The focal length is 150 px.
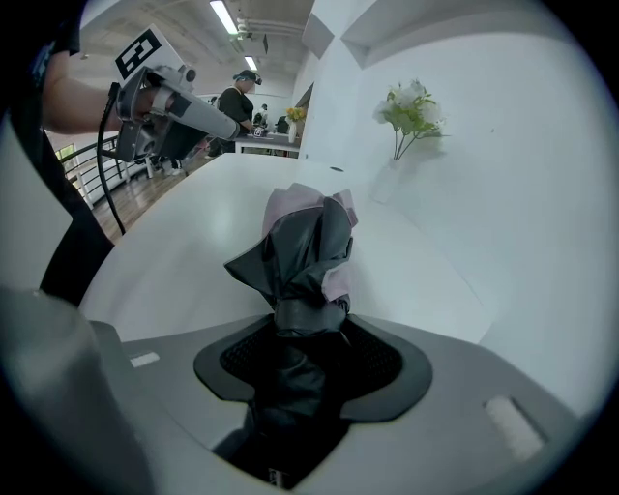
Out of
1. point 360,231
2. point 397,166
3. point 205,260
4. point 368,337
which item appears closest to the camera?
point 368,337

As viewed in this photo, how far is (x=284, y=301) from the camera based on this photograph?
93mm

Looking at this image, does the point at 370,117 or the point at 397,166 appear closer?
the point at 397,166

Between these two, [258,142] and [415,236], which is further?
[258,142]

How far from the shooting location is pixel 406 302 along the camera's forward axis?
0.521ft

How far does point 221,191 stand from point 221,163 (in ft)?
0.775

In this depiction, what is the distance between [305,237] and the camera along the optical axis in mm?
103

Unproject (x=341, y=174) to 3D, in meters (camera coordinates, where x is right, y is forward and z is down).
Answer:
(0.129, 0.558, -0.285)

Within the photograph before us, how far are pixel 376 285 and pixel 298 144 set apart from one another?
1.509 m

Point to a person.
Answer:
(234, 102)

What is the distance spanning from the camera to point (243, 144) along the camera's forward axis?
1.108m

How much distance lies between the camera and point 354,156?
0.630 m

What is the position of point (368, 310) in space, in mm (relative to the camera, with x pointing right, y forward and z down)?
(63, 143, 72)

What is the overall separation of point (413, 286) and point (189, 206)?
391 millimetres

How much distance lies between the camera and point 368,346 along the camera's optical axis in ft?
0.255

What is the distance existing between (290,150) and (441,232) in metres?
1.371

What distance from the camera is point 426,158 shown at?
28.8cm

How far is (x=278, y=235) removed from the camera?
10.2 centimetres
